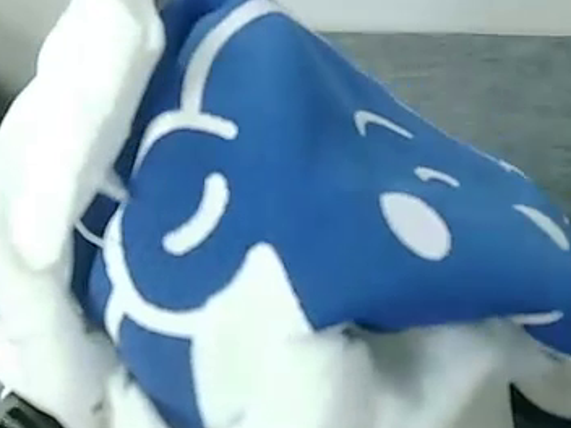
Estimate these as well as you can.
The spot at pixel column 42, row 8 appears at a camera distance of 66 cm.
Depth-wise, the spot at pixel column 5, row 101 exceeds the spot at pixel column 547, row 102 by 32 cm.
Judging by eye, the spot at pixel column 560, row 39 is 51 cm from the camera.
